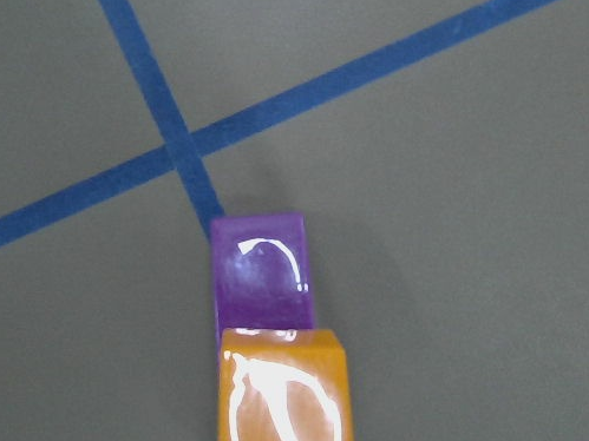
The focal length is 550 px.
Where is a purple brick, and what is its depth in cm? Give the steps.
Pixel: (261, 268)
Endpoints: (214, 284), (310, 277)
Span in pixels = √((310 − 214)² + (284 − 277)²) = 96 px
Real span ≈ 3.1 cm
Depth = focal length × real span ÷ span in pixels = 550 × 3.1 ÷ 96 = 17.8 cm
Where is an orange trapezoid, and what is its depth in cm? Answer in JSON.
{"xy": [282, 408], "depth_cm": 13.6}
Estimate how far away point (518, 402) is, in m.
0.200
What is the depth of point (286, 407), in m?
0.136
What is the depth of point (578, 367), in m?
0.199
